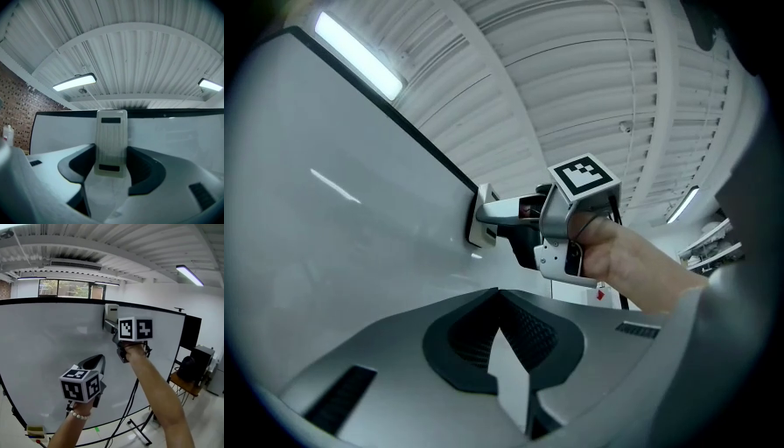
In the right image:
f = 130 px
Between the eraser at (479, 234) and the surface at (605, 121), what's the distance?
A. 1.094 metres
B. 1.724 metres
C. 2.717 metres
B
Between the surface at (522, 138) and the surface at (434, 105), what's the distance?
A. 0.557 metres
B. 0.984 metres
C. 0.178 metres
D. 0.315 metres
B
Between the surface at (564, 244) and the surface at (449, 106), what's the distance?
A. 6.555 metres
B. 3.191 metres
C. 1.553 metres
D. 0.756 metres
C
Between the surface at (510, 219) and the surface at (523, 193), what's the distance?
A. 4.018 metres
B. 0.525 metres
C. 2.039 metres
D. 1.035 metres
C
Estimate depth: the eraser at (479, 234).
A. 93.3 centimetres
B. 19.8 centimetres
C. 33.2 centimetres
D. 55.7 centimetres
B
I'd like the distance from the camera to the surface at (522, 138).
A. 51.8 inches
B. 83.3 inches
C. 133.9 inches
A
